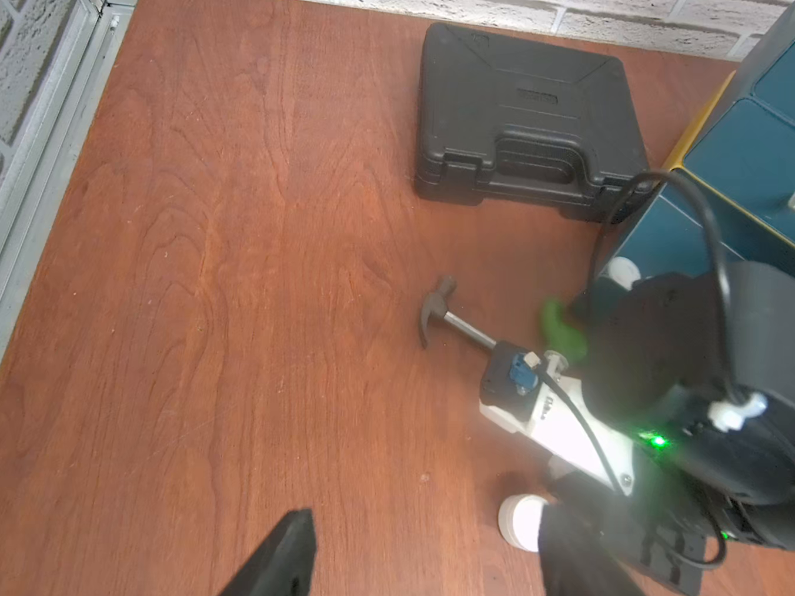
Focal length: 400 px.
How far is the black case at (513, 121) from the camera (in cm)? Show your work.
True size ≈ 22.2 cm
Endpoints: (420, 109), (641, 138)
Apparent size = sqrt((641 - 420)^2 + (138 - 109)^2) = 223 px
Depth = focal length * true size / apparent size = 400 * 22.2 / 223 = 39.8 cm
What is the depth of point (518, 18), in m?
0.568
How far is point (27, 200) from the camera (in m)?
0.377
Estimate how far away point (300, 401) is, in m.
0.317
